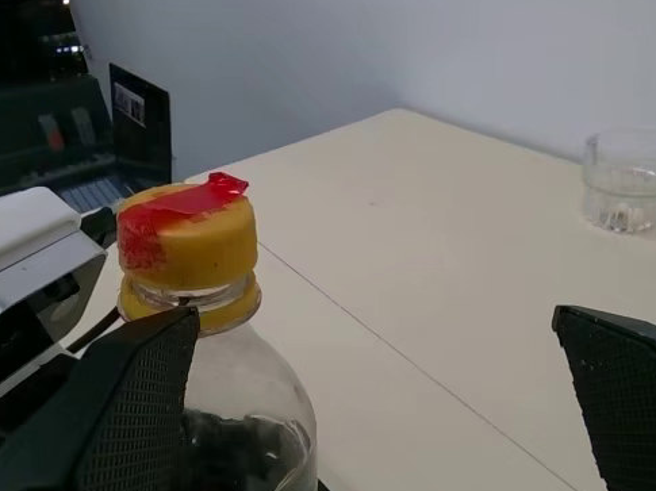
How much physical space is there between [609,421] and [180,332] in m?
0.072

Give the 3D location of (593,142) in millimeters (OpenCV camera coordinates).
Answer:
(259, -100, 527)

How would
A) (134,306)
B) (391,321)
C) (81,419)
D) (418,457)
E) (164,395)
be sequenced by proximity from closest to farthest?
(81,419) → (164,395) → (134,306) → (418,457) → (391,321)

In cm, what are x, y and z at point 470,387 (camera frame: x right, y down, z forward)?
(9.7, 9.8, 36.1)

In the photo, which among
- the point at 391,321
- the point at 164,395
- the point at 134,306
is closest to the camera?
the point at 164,395

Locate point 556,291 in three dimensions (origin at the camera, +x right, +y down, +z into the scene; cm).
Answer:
(19.0, 3.9, 44.1)

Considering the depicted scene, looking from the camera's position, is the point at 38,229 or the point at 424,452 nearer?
the point at 38,229

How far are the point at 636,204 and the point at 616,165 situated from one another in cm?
4.1

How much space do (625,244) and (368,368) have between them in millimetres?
283

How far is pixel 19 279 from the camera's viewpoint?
12.6 centimetres

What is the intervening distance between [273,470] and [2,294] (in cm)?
7.8

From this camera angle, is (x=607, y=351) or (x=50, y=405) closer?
(x=50, y=405)

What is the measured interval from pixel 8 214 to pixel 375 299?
344 mm

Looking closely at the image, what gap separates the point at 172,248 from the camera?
10.2 centimetres

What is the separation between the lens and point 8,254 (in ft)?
0.418

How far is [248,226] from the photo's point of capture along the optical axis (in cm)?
11.1

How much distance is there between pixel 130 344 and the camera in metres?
0.075

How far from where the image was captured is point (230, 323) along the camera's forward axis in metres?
0.114

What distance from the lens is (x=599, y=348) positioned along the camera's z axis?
87 millimetres

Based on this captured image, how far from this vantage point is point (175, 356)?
0.087 m

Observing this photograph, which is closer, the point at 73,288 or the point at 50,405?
the point at 50,405

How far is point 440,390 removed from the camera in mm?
360
